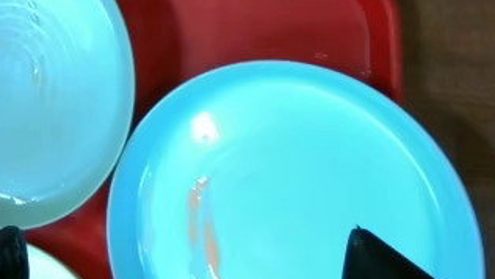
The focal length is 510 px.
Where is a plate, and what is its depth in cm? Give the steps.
Pixel: (278, 159)
Edges: (110, 204), (470, 204)
Span in pixels = 470 - 110 = 360 px
Physical span ~ 17.7 cm
Distance = focal length * physical span / span in pixels = 510 * 17.7 / 360 = 25.1 cm
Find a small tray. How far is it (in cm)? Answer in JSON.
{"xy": [226, 5], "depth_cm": 28.7}
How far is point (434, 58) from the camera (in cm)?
25.8
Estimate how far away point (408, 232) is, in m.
0.244
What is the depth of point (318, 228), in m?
0.263
